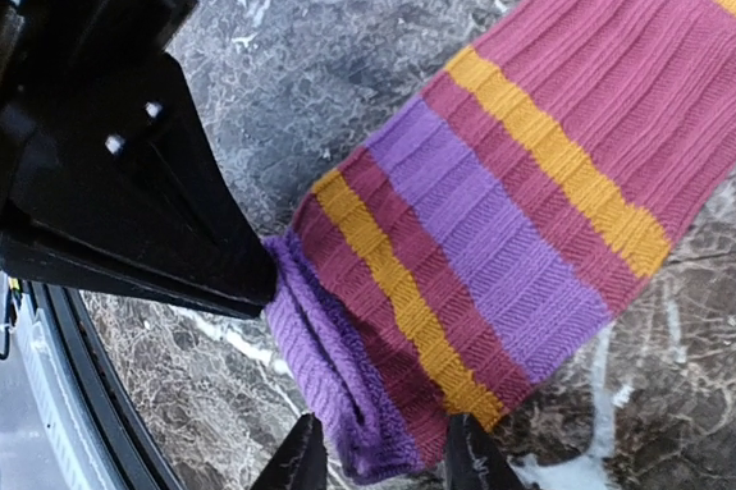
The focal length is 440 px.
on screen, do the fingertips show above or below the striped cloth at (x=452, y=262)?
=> Below.
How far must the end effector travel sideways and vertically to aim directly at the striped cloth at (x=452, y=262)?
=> 0.6 inches to the right, 1.2 inches up.
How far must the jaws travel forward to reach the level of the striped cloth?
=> 1.1 inches.
